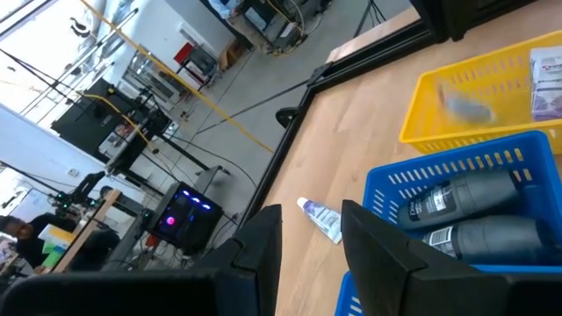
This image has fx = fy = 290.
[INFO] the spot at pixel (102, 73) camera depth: 4.49 meters
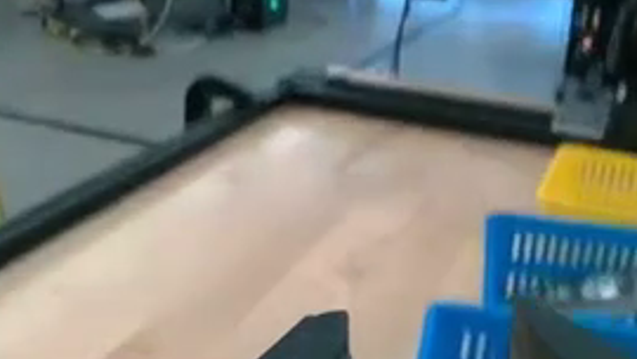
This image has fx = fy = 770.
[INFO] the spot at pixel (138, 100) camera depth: 3.73 meters
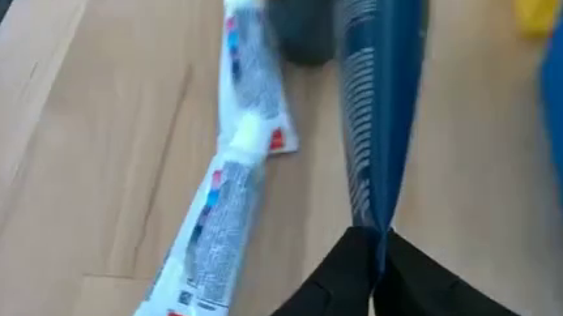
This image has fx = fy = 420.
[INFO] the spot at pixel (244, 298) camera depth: 0.18 meters
